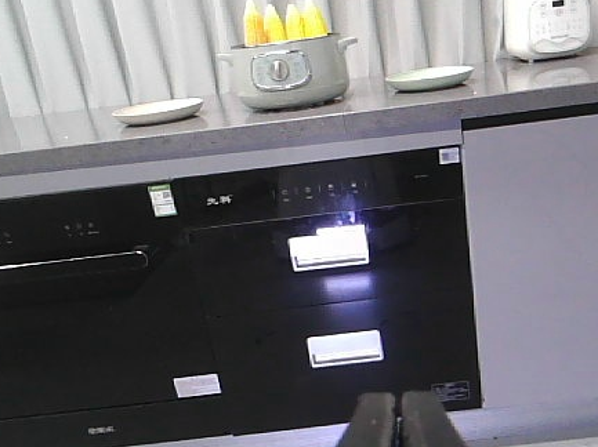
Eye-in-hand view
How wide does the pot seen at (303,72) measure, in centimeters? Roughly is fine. About 13 cm
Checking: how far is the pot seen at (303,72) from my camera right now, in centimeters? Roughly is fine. About 139 cm
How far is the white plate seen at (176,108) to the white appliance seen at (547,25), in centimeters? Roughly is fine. About 90 cm
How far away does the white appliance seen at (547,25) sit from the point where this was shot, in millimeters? About 1671 mm
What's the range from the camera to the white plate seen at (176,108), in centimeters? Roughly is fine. About 154 cm
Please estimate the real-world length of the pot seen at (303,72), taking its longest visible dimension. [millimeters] About 248 mm
